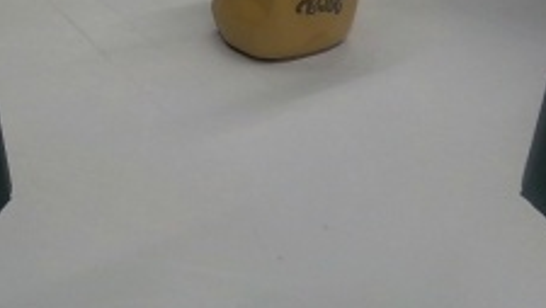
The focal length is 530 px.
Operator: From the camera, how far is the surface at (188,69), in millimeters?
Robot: 278 millimeters.
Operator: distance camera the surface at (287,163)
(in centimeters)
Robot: 22.4 centimeters.
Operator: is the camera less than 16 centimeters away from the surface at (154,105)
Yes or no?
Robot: No.
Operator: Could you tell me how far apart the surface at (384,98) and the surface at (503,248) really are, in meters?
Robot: 0.102 meters.
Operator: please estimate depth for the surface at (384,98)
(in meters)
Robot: 0.273 meters.
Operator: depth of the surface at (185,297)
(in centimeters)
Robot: 16.7 centimeters.
